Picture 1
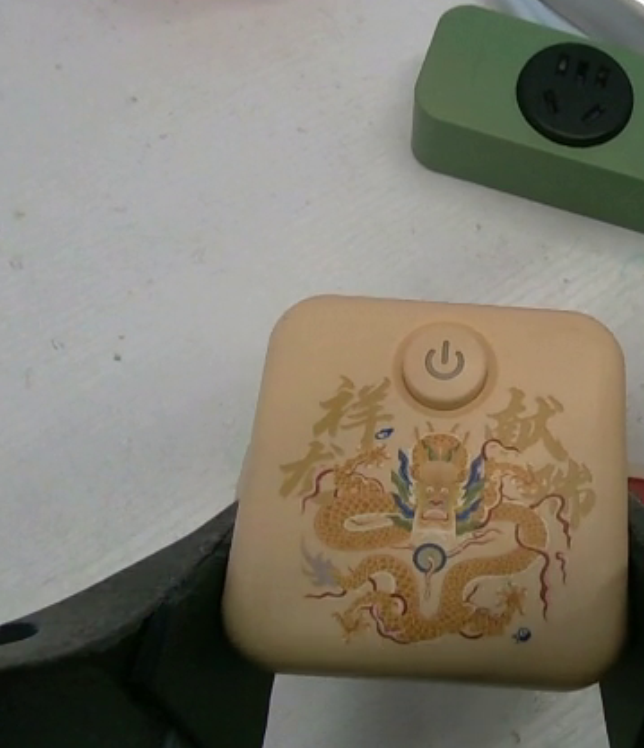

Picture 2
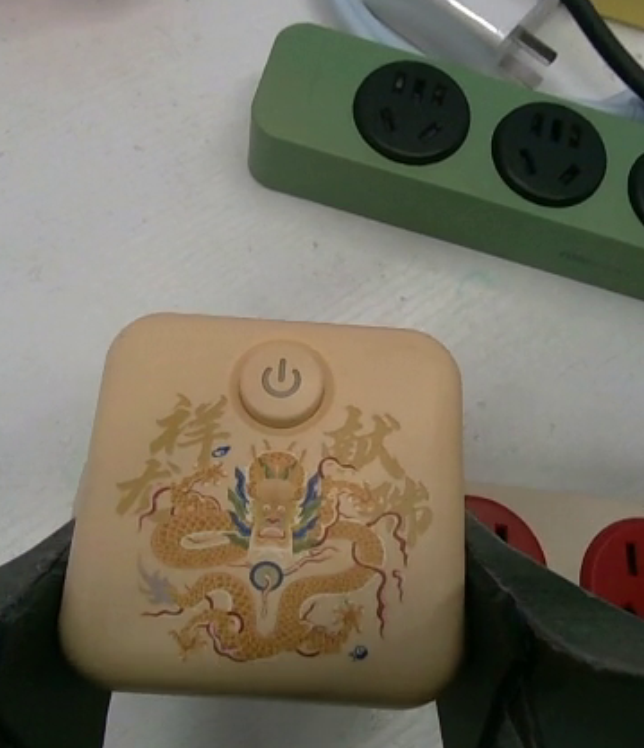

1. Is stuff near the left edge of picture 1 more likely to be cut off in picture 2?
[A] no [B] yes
B
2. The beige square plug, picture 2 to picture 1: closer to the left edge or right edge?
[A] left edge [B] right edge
B
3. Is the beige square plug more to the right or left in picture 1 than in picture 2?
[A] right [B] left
A
